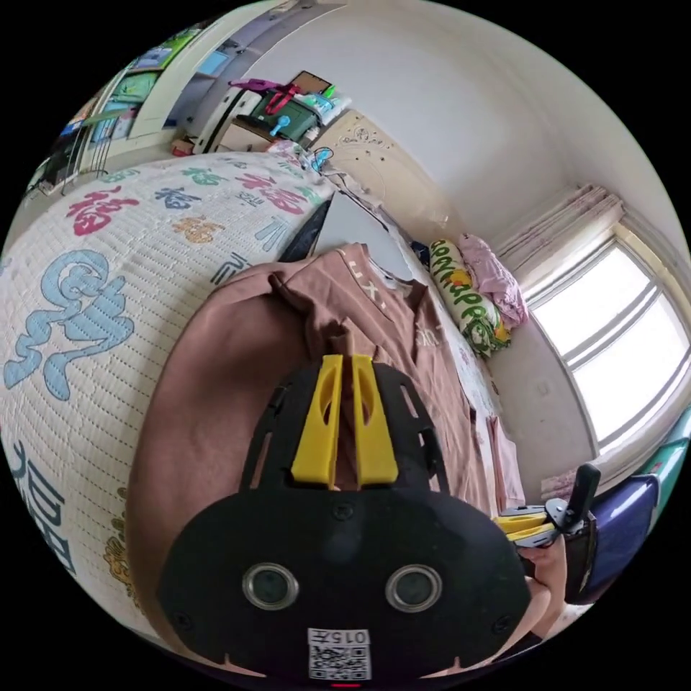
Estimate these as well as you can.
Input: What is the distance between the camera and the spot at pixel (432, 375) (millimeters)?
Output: 509 mm
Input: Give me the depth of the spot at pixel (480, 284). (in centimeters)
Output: 143.7 cm
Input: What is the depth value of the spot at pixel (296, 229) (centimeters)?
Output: 47.4 cm
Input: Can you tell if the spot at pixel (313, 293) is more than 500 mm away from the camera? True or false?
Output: false
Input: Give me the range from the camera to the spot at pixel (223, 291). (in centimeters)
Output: 20.5 cm
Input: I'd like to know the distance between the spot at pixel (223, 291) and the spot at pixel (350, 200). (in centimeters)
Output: 151.8 cm
